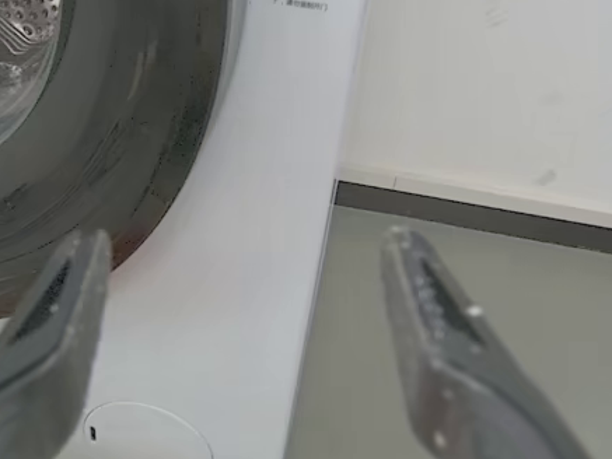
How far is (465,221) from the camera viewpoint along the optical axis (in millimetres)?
1154

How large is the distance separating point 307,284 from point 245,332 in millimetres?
68

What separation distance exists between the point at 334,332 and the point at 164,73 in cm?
60.1

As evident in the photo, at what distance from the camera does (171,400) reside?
22.08 inches

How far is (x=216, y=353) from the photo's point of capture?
0.523 meters

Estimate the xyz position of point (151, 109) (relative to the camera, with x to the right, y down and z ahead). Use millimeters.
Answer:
(-82, -64, 356)

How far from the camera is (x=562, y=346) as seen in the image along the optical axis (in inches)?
37.30

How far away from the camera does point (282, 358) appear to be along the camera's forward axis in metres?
0.515

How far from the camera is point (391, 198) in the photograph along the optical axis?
116.1 cm

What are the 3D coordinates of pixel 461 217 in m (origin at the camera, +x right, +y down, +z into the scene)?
(0.248, -0.022, 1.150)

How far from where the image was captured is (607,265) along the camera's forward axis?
1121 mm

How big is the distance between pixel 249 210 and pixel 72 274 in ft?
1.140

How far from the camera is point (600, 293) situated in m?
1.055

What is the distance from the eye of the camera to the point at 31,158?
40.3 cm

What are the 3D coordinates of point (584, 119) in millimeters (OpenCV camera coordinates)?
(401, -162, 1040)
